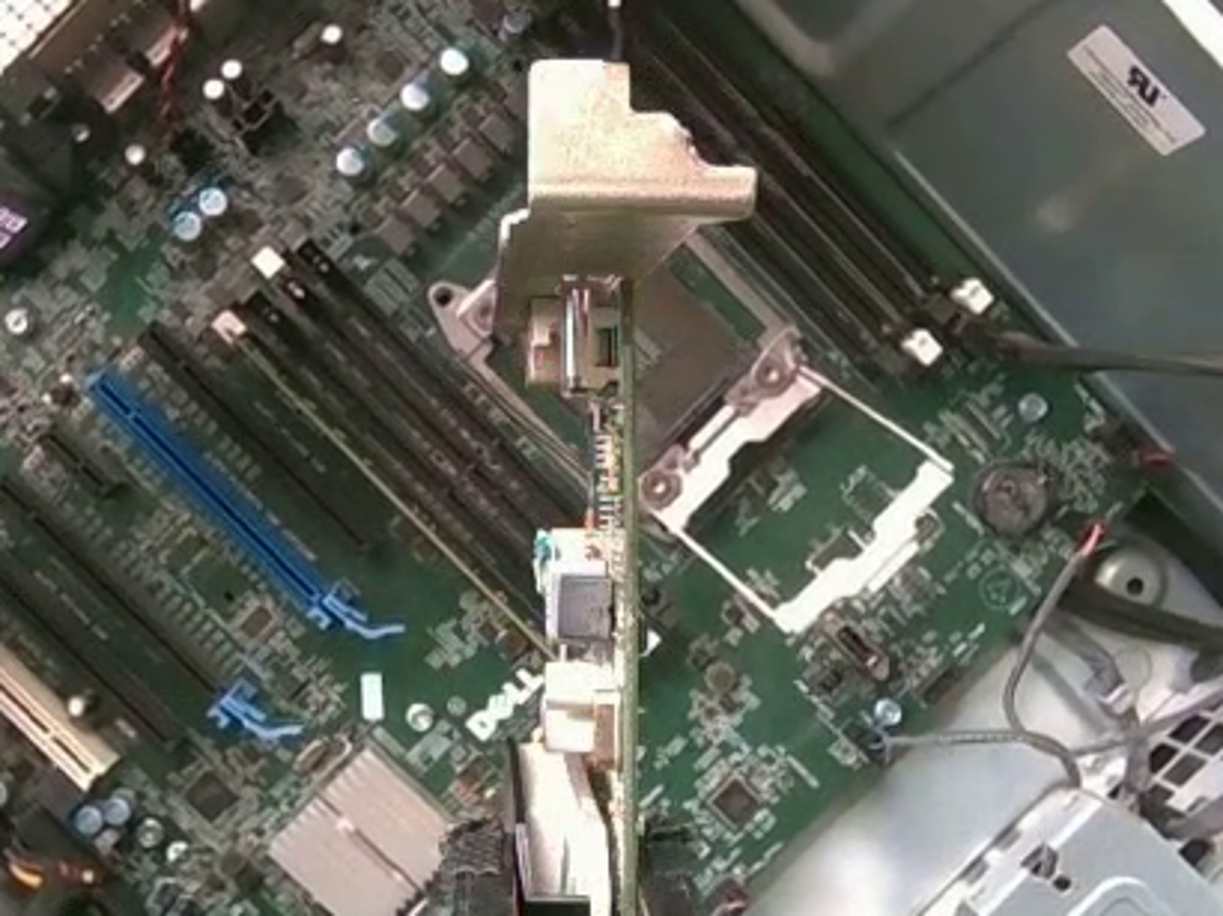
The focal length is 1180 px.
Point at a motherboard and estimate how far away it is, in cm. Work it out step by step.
Position in the image: (192, 565)
Endpoints: (82, 131), (791, 840)
Size in the image = √((791 − 82)² + (840 − 131)²) = 1003 px
Physical size ≈ 29.4 cm
Depth = focal length × physical size / size in the image = 1180 × 29.4 / 1003 = 34.6 cm
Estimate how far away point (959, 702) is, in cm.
36.0
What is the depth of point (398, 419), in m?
0.34
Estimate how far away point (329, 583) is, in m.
0.35
